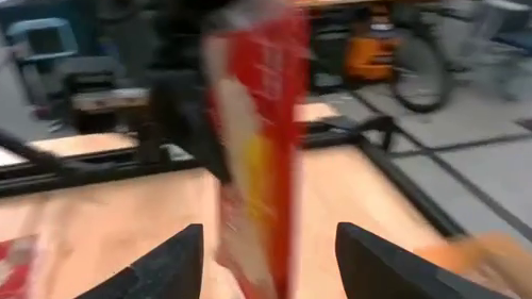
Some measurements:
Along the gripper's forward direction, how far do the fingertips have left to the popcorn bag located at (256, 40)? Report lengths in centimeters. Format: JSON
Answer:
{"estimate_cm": 5.9}
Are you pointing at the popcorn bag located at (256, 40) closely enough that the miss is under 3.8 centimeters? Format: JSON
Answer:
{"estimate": false}
